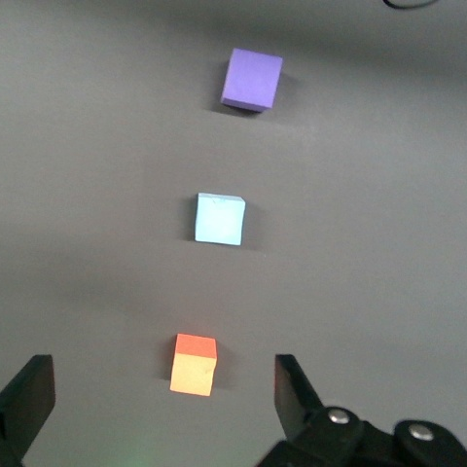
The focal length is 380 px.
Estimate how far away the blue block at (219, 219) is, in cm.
50.9
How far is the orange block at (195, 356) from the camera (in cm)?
55.1
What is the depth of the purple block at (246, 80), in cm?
48.2
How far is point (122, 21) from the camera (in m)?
0.510
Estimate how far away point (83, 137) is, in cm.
54.3
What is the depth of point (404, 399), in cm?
60.7
